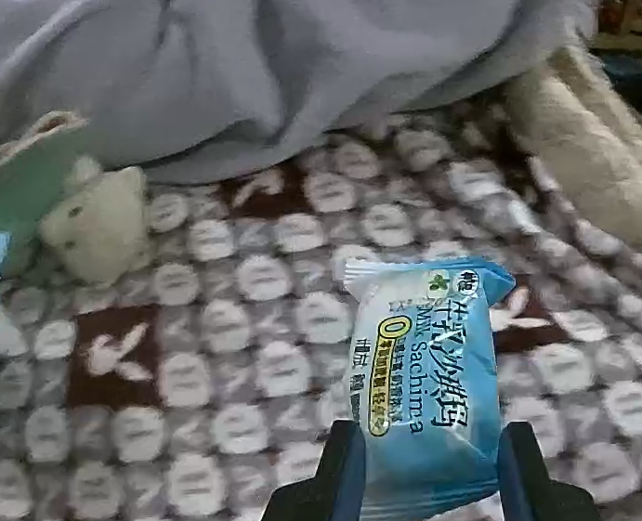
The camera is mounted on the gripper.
1. Estimate the distance from the camera to point (43,71). A rough figure will do.
Approximately 30 cm.
2. Estimate the distance from the camera to point (47,238). A rough figure will do.
Approximately 28 cm.
3. Estimate the distance from the camera to point (470,420). A rough figure will do.
Approximately 11 cm.
4. Estimate the distance from the camera to point (208,367). A rough figure will do.
Approximately 27 cm.
